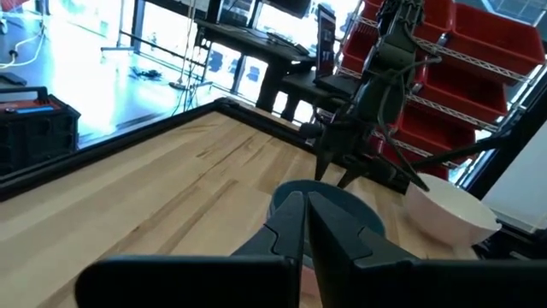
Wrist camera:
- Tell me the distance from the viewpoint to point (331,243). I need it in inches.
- 2.8 in
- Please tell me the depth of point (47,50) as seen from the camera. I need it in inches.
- 107.3 in
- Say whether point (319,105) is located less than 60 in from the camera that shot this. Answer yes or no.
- Yes
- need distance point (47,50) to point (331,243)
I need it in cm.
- 367.0 cm
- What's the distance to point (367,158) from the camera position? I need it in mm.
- 470 mm
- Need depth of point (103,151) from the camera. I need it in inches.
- 17.8 in
